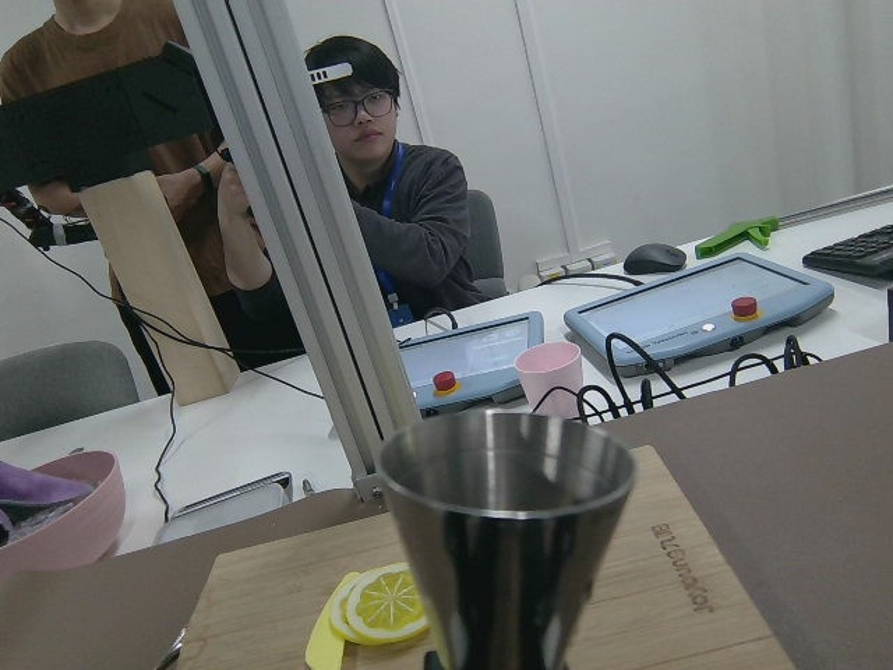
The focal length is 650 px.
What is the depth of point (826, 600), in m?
0.327
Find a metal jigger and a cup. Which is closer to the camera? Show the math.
Metal jigger: pixel (507, 501), depth ≈ 13.7 cm
Cup: pixel (547, 366), depth ≈ 74.7 cm
Compare the depths: 13.7 < 74.7
Answer: metal jigger
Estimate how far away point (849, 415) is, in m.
0.459
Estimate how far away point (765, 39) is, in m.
2.226
